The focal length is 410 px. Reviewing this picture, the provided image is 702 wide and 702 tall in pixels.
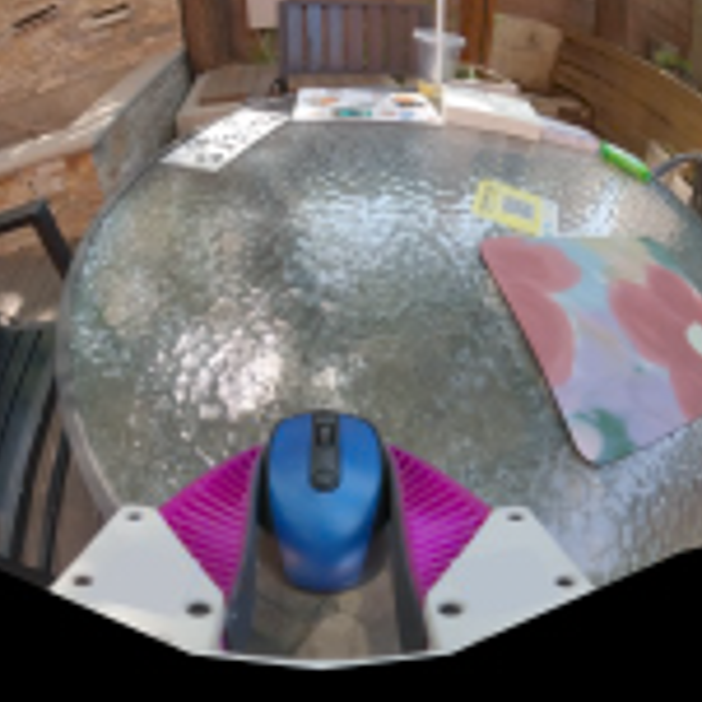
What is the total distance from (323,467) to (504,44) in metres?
3.860

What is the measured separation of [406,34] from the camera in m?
0.964

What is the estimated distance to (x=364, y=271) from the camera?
0.296 m

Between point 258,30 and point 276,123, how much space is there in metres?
2.945

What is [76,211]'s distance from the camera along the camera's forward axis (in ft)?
4.402

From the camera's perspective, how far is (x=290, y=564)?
118 millimetres

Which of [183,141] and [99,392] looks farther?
[183,141]

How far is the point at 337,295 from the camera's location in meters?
0.280

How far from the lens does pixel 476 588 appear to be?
7.2 cm

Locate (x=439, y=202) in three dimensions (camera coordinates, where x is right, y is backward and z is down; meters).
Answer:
(0.085, -0.360, -0.138)

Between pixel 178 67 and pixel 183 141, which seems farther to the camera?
pixel 178 67

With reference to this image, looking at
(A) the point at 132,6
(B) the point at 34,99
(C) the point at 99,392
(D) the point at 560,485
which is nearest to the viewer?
(D) the point at 560,485

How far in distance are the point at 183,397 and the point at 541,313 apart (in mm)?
248

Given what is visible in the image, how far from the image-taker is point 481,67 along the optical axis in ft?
5.527

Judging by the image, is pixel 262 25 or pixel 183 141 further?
pixel 262 25

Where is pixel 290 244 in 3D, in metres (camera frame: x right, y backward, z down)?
(-0.048, -0.313, -0.085)

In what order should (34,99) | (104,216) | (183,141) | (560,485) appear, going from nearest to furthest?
1. (560,485)
2. (104,216)
3. (183,141)
4. (34,99)

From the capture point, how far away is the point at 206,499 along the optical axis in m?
0.107

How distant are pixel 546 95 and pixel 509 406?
383.4 centimetres

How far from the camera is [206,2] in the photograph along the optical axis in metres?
1.919

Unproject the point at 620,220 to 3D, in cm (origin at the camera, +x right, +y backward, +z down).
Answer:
(31.4, -37.2, -13.6)

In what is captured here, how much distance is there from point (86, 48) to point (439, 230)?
347.8 cm

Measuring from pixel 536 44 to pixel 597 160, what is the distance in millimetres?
3462
